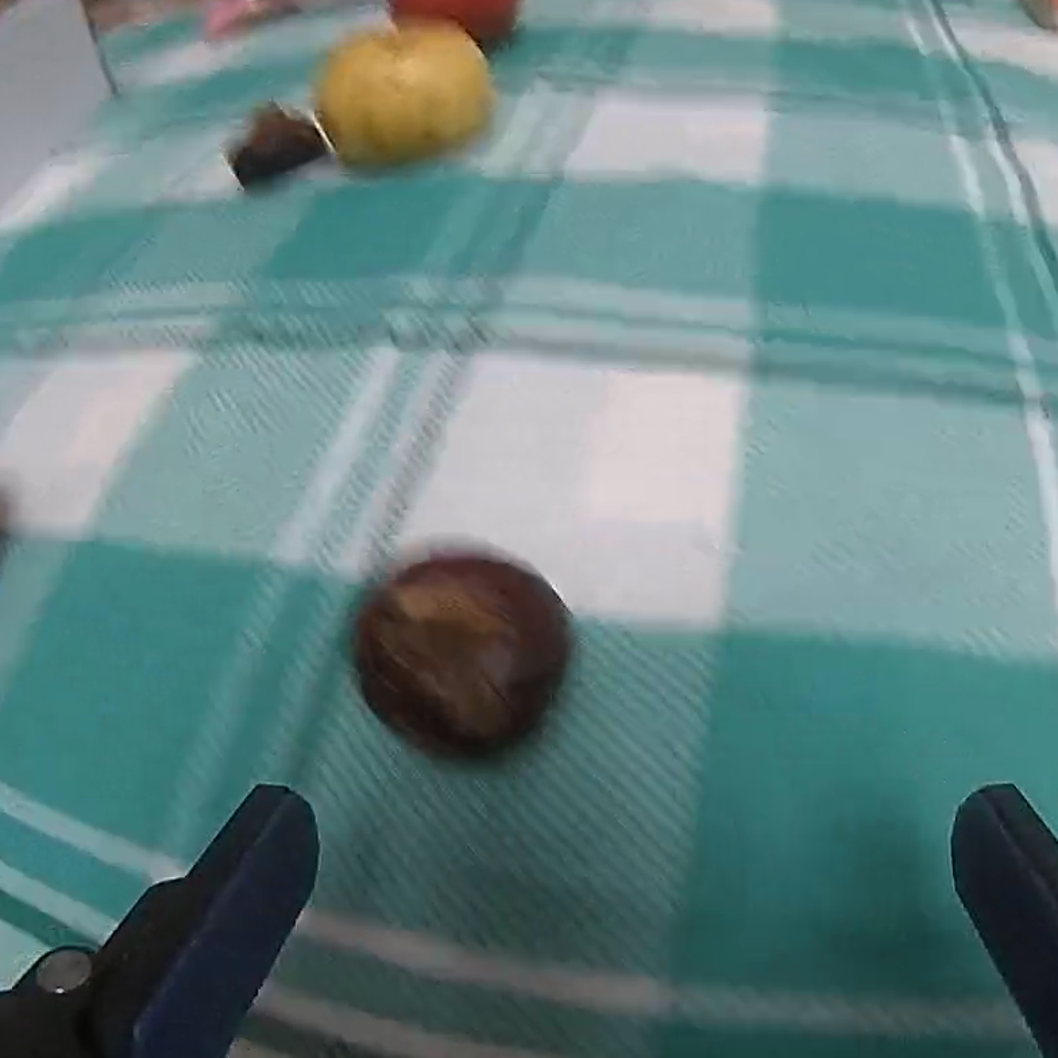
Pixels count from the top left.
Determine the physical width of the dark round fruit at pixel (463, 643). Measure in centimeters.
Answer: 3.9 cm
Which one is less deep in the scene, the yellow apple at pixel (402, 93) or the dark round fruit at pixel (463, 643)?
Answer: The dark round fruit
